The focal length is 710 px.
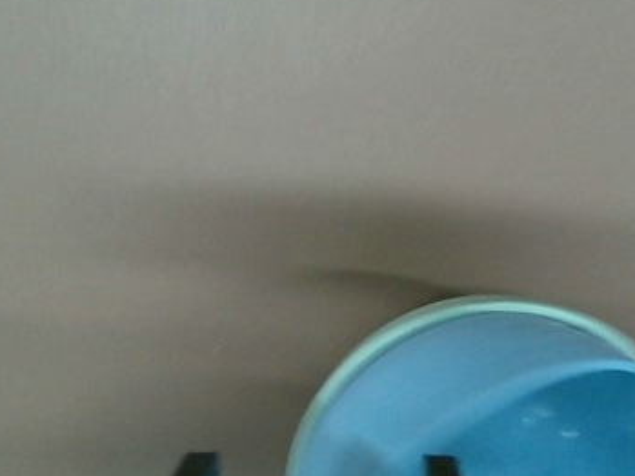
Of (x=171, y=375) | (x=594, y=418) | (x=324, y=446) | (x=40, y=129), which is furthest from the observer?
(x=171, y=375)

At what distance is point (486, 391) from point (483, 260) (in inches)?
3.43

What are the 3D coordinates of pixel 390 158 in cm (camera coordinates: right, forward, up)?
(2.6, 25.2, 2.8)

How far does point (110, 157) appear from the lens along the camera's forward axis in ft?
0.830

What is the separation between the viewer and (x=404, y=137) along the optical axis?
250 mm

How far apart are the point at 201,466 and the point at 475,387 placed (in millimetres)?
73

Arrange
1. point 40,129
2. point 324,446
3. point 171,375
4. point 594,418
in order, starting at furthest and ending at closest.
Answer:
point 171,375 > point 40,129 > point 594,418 > point 324,446

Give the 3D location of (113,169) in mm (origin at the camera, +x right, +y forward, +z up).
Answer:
(-72, 254, 24)

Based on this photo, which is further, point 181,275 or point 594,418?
point 181,275

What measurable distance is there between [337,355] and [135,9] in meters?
0.143

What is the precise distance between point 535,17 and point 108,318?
0.189m

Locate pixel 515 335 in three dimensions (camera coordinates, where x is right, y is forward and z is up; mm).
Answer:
(58, 204, -29)

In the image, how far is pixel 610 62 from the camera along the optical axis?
0.243 m

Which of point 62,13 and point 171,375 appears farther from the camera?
point 171,375

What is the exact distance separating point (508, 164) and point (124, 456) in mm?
185

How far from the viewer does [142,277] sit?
0.263 m

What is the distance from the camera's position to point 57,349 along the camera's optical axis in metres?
0.270

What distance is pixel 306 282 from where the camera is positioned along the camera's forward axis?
10.34 inches

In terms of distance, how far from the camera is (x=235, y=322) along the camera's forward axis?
267mm

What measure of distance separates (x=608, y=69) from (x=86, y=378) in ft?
0.734

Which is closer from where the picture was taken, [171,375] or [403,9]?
[403,9]

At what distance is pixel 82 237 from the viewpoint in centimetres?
26.0

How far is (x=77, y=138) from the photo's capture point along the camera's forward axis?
0.826 feet
